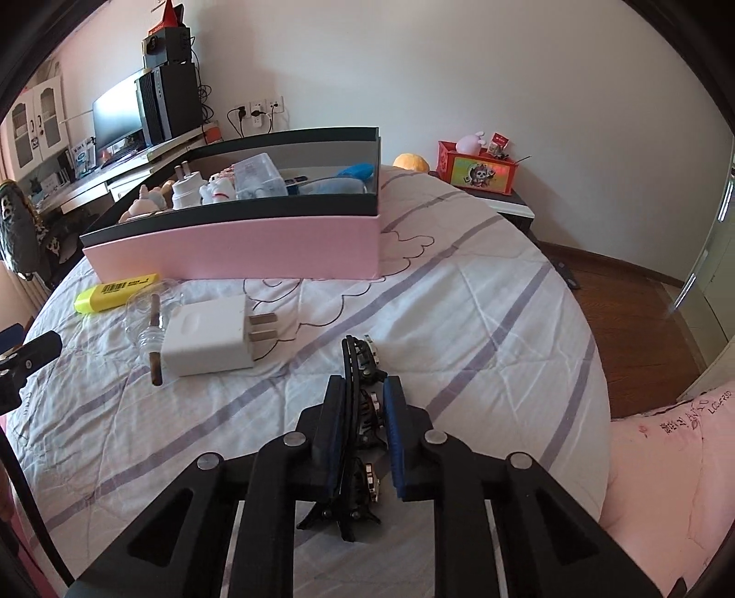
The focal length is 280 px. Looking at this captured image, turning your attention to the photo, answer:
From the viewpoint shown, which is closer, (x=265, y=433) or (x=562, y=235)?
(x=265, y=433)

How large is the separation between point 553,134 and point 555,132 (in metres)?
0.01

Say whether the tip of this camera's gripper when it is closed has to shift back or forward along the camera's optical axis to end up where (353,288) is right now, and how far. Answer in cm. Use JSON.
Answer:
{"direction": "forward", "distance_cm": 4.5}

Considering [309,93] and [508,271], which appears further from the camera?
[309,93]

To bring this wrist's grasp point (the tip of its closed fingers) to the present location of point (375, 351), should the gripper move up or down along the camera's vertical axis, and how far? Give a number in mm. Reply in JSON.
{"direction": "up", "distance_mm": 20}

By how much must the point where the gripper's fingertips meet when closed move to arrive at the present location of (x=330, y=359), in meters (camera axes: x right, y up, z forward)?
(-0.017, 0.015, 0.010)

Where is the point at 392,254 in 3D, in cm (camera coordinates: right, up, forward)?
(2.2, 4.3, 19.9)

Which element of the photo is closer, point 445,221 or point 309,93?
point 445,221

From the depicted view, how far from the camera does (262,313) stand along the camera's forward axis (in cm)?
16.2

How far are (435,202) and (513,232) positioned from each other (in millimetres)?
82

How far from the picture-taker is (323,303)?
0.17m

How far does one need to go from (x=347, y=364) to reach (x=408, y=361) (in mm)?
33

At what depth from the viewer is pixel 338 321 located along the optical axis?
15.6cm

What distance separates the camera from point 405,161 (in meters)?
0.96

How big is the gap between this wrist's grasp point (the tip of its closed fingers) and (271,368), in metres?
0.05

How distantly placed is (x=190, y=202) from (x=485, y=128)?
1333 mm

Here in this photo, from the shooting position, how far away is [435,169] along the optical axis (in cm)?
118.7

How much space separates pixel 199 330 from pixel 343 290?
0.289ft

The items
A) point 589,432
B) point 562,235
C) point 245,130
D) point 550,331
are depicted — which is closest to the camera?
point 589,432

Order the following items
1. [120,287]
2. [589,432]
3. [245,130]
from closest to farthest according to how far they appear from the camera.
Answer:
[589,432] → [120,287] → [245,130]

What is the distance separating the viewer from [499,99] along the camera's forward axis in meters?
0.89

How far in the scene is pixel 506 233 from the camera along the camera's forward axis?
0.22m

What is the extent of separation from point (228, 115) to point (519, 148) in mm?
1427

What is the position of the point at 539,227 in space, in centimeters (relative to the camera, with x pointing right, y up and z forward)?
(102.6, 50.8, 134.2)

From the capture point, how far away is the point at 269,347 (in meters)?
0.14

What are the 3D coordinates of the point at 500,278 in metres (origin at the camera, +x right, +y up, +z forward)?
(0.096, 0.025, 0.179)

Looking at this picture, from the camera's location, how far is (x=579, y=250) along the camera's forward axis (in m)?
1.39
